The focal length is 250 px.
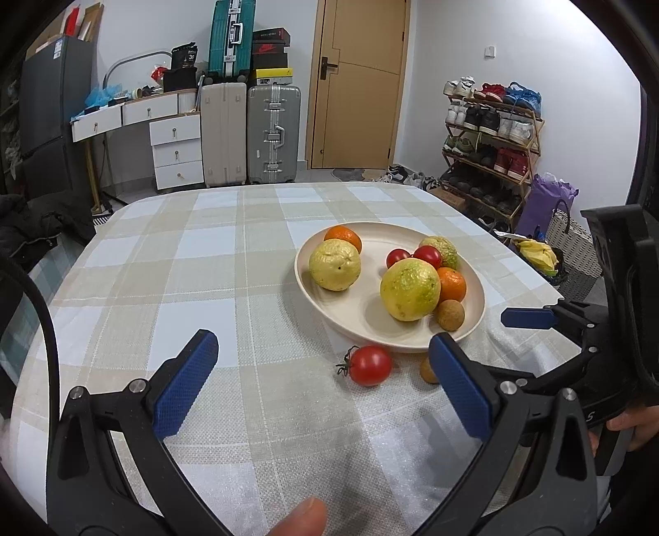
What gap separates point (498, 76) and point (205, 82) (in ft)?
6.559

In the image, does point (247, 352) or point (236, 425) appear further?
point (247, 352)

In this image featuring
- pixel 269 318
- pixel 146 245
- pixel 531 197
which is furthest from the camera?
pixel 531 197

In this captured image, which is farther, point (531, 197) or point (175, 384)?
point (531, 197)

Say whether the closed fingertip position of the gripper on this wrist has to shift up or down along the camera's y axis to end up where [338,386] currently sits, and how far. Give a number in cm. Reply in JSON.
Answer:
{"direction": "down", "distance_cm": 5.4}

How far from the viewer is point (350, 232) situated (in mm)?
267

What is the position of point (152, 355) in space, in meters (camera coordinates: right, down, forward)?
(-0.135, 0.077, 0.158)

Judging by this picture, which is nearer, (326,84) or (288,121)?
(288,121)

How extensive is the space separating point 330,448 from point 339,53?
2464 mm

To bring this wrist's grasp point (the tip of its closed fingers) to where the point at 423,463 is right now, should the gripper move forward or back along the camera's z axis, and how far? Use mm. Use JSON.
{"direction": "back", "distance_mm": 19}

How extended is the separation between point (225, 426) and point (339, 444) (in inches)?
2.86

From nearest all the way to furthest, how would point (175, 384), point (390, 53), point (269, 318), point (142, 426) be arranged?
1. point (142, 426)
2. point (175, 384)
3. point (269, 318)
4. point (390, 53)

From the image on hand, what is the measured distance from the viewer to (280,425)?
0.438 feet

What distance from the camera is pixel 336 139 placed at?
2177 millimetres

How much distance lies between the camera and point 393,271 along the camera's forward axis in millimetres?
203

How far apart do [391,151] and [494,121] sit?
1435 millimetres

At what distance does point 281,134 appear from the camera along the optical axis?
149.3 cm

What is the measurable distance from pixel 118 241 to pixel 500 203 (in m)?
1.724

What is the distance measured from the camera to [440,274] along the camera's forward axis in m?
0.222

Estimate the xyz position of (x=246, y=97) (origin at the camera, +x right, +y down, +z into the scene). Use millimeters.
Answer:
(-476, -1001, 1299)

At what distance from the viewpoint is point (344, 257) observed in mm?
215

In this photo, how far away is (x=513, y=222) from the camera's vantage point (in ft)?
3.959

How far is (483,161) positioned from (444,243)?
146.9 cm

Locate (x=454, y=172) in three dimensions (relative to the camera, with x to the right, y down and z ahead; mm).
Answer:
(977, -639, 1620)

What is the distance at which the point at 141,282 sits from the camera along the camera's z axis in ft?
0.734

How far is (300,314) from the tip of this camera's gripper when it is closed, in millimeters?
91

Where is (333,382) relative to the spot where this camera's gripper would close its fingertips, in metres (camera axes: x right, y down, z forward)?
(0.008, 0.052, 0.034)
